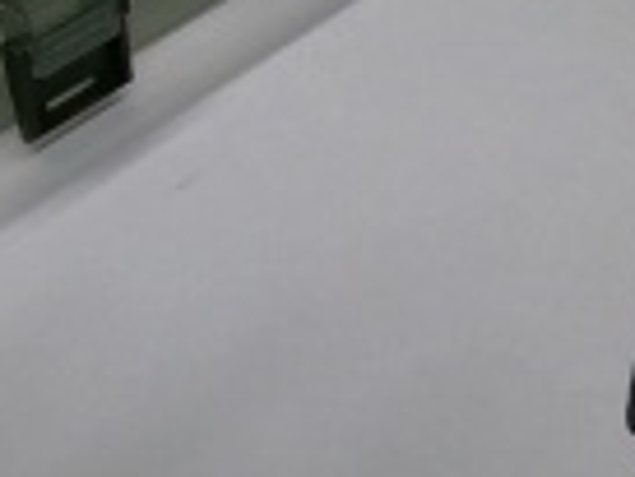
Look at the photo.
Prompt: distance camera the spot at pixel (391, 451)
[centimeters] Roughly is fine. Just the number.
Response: 17

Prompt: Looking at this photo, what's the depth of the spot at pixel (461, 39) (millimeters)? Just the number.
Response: 231

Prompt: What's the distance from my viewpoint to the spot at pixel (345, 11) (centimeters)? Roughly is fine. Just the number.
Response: 23

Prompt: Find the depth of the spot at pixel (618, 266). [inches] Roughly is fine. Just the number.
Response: 8

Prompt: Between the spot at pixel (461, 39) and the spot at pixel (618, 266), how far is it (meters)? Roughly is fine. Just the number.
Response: 0.07

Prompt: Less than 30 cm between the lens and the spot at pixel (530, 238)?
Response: yes

